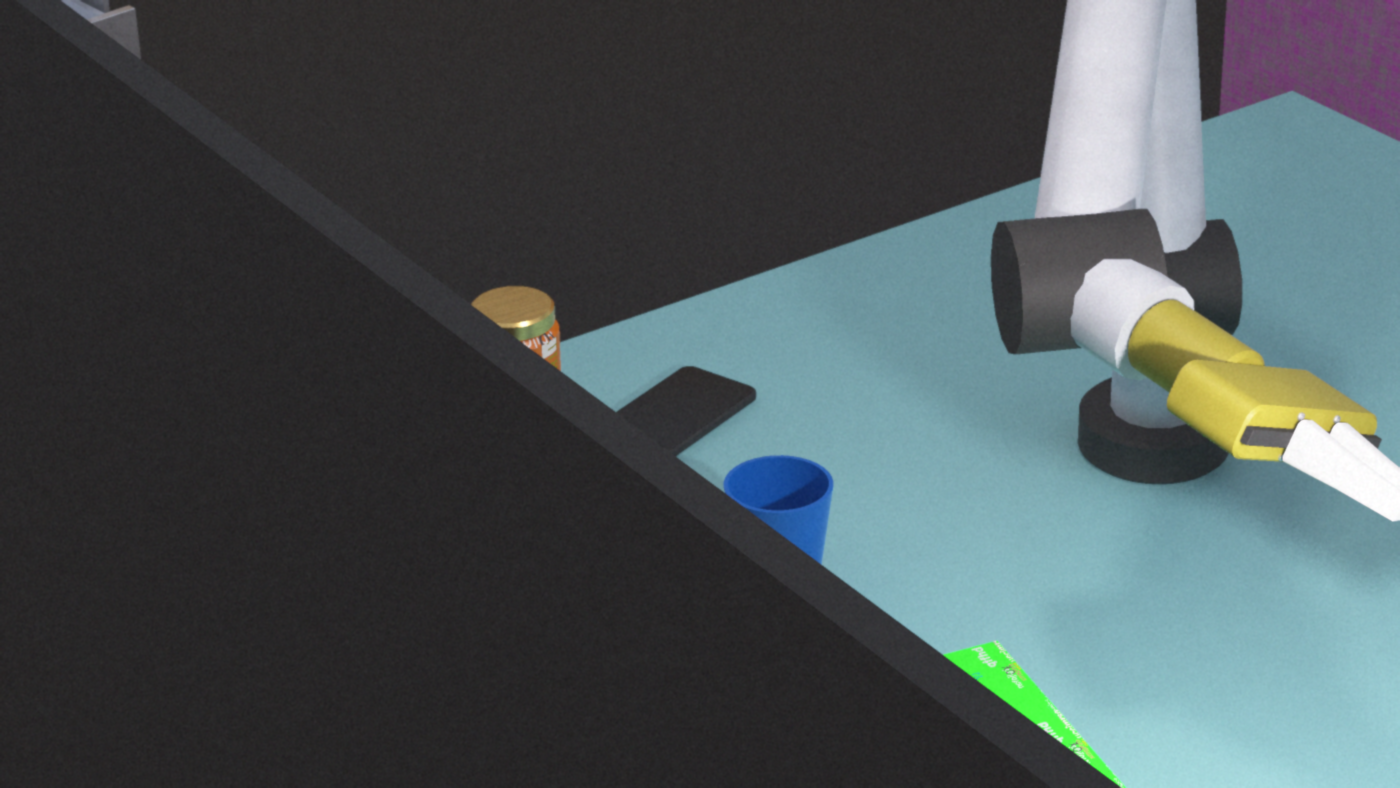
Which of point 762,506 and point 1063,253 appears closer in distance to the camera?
point 1063,253

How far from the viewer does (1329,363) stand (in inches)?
94.49

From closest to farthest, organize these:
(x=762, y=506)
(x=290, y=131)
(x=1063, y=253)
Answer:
(x=1063, y=253) → (x=762, y=506) → (x=290, y=131)

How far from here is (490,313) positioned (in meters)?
2.233

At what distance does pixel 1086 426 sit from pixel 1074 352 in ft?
0.538

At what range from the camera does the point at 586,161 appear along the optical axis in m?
4.544

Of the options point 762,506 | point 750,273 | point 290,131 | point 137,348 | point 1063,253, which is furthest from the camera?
point 290,131

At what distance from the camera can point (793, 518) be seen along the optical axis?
2079 millimetres

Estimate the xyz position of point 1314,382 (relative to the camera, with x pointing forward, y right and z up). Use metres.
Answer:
(1.870, 0.360, 0.007)

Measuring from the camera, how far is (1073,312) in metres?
1.917

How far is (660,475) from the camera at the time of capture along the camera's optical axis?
1308mm

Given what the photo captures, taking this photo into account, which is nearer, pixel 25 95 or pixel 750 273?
pixel 25 95

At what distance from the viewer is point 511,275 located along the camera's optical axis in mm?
4247

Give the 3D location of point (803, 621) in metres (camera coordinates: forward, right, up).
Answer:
(1.231, 0.040, -0.088)

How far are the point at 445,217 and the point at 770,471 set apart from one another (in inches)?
91.15

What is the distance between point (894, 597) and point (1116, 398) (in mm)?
248

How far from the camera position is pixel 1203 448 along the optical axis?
2.246 meters

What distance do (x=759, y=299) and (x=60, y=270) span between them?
0.793 m

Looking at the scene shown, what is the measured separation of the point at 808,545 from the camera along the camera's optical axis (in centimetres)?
210.0

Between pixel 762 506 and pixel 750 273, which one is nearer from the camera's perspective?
pixel 762 506

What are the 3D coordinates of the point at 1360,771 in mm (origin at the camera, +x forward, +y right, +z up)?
(1961, 406, -232)

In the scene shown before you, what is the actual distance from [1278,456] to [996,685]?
0.716 feet

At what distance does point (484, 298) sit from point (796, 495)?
27.9cm
